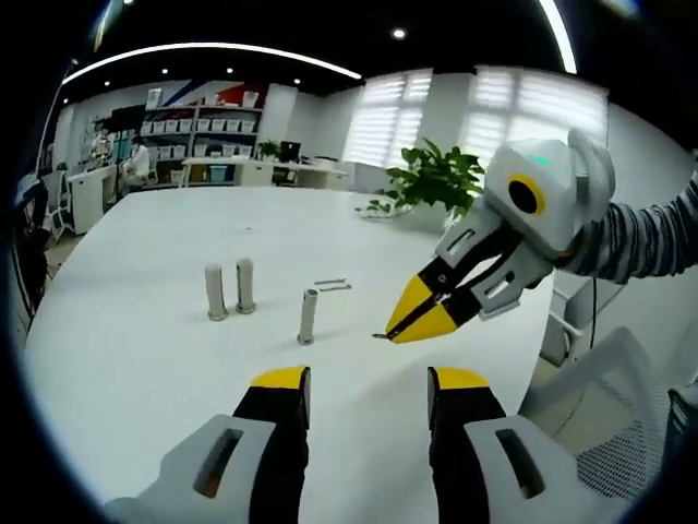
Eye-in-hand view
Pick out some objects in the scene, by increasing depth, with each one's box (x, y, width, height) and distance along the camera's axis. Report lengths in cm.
gray metal cylinder: [205, 264, 23, 57]; 22.0 cm
gray metal cylinder: [297, 289, 20, 56]; 23.3 cm
gray metal cylinder: [236, 259, 20, 55]; 24.7 cm
green potted plant: [358, 139, 127, 91]; 79.5 cm
white desk: [180, 156, 168, 33]; 235.9 cm
white window blind: [342, 70, 90, 97]; 314.6 cm
black computer monitor: [278, 141, 23, 22]; 314.9 cm
white storage bin: [226, 119, 14, 14]; 345.1 cm

